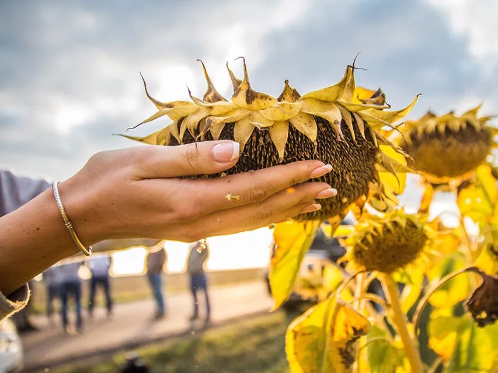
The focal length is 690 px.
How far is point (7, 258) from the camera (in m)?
0.477
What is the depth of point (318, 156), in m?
0.439
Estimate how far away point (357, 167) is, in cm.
45.6
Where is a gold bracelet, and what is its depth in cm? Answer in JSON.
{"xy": [68, 222], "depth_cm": 46.5}
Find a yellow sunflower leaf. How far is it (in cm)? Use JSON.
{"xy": [289, 257], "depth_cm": 52.4}
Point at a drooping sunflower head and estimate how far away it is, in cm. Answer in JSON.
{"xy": [293, 132], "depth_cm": 43.6}
